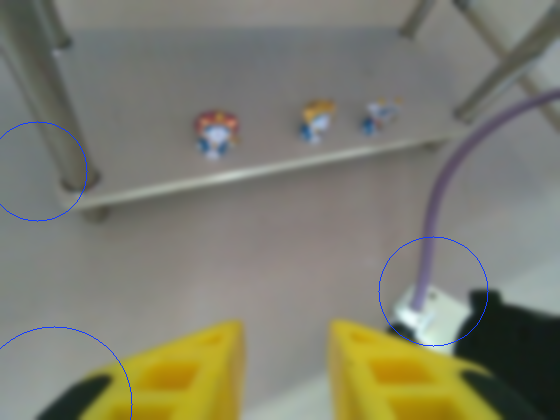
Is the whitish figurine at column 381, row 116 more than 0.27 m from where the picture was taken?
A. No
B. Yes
B
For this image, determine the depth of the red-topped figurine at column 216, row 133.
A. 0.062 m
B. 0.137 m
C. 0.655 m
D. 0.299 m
D
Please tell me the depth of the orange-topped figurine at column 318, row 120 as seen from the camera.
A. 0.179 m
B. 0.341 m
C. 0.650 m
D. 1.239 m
B
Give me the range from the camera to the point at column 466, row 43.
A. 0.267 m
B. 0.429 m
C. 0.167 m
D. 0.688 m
D
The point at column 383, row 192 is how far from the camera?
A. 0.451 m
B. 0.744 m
A
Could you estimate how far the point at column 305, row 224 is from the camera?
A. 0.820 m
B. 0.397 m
B
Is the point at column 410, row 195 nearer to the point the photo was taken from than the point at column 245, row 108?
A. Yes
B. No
B
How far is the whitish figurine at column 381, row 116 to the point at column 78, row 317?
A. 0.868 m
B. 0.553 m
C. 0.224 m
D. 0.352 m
D
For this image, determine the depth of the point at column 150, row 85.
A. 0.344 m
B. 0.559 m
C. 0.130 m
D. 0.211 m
A
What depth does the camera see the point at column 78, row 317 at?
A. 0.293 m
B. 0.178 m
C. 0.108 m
A
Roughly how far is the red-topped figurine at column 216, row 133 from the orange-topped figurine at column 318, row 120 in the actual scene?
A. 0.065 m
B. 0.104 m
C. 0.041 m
B
